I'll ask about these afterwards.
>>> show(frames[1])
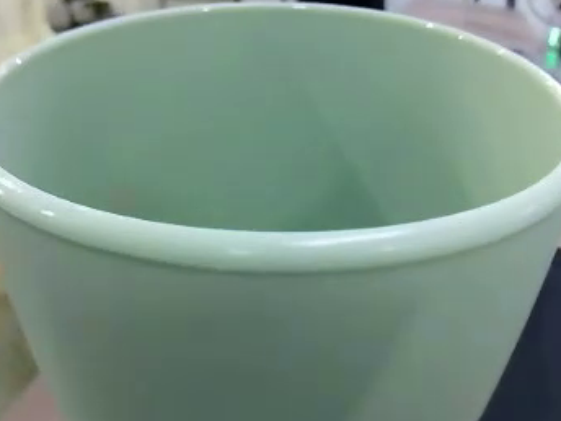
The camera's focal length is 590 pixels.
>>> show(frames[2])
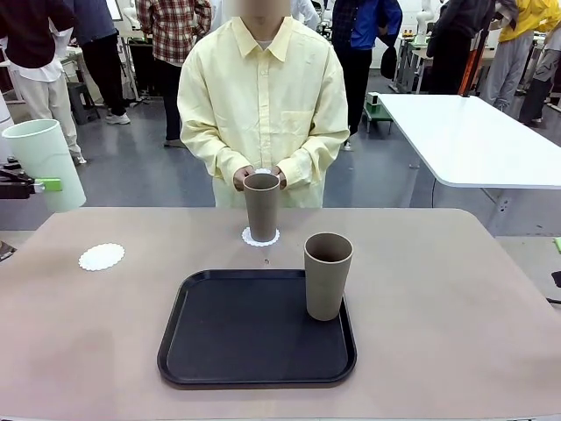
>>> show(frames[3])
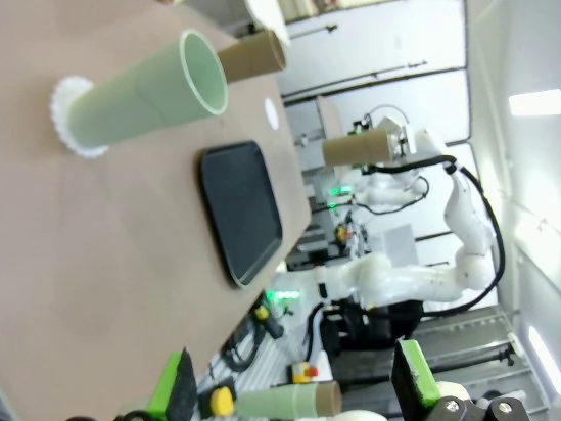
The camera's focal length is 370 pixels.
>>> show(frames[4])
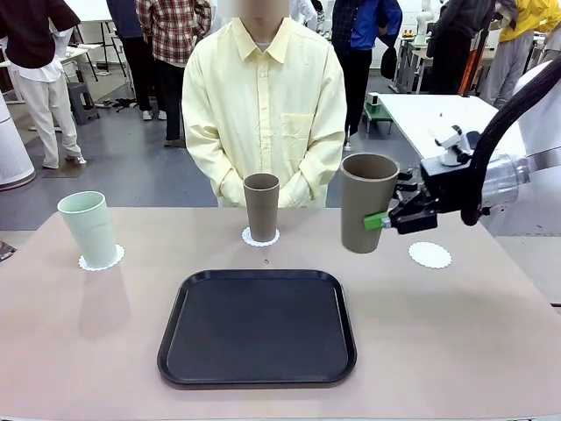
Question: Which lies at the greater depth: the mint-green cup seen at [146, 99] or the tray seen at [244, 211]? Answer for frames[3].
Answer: the tray

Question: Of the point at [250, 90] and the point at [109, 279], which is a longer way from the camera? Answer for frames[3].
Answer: the point at [250, 90]

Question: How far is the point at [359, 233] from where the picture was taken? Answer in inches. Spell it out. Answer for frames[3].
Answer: one hundred seventeen inches

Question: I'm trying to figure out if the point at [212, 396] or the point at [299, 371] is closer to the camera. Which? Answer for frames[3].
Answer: the point at [212, 396]

